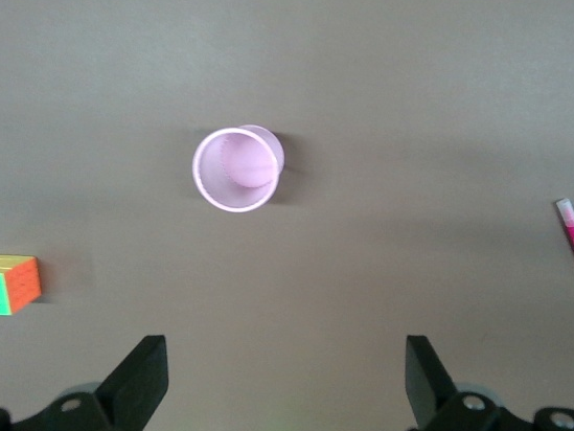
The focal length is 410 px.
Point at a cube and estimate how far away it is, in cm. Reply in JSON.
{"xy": [6, 284], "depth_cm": 51.6}
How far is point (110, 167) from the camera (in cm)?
53.0
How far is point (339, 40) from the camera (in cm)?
48.0
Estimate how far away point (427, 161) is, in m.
0.52
